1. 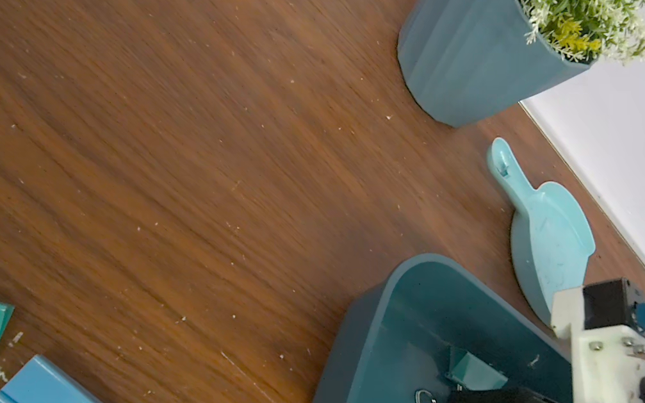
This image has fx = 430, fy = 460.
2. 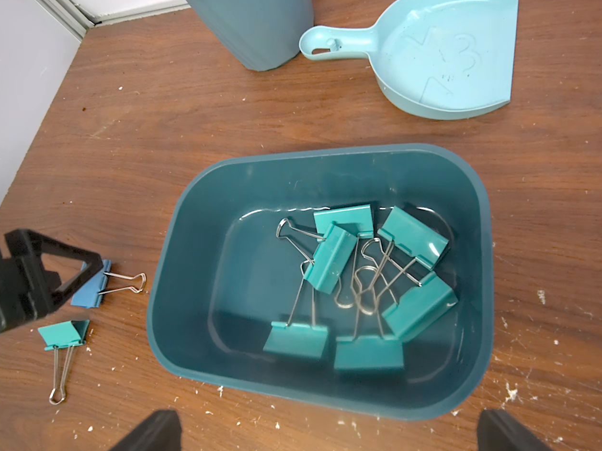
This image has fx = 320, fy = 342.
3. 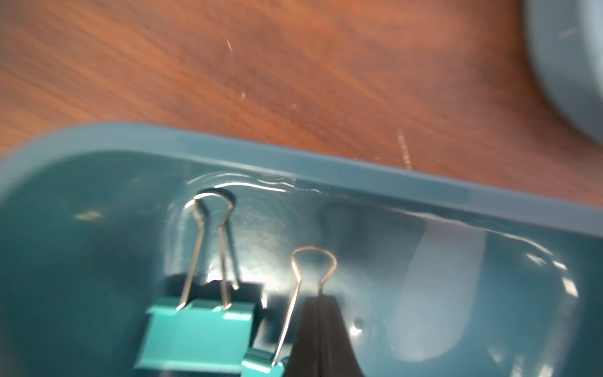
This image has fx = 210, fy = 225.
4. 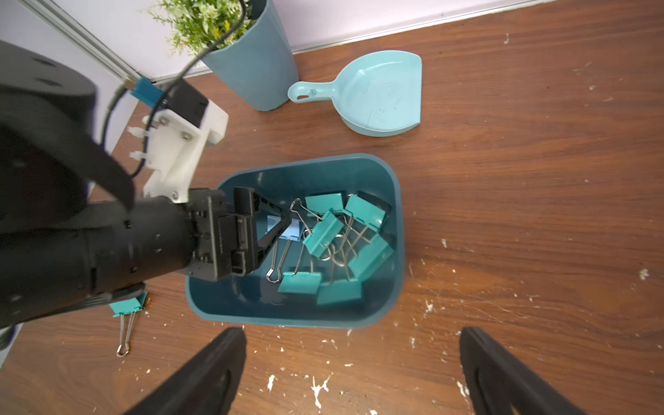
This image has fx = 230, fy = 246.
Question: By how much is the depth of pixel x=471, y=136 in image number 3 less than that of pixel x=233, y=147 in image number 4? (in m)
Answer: 0.319 m.

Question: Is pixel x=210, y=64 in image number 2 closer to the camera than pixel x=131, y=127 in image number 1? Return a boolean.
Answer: False

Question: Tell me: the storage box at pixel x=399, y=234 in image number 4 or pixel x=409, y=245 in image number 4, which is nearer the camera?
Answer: The storage box at pixel x=399, y=234 in image number 4.

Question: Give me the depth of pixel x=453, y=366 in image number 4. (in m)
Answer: 0.224 m.

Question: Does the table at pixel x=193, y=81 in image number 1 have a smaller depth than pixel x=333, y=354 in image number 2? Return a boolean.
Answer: False

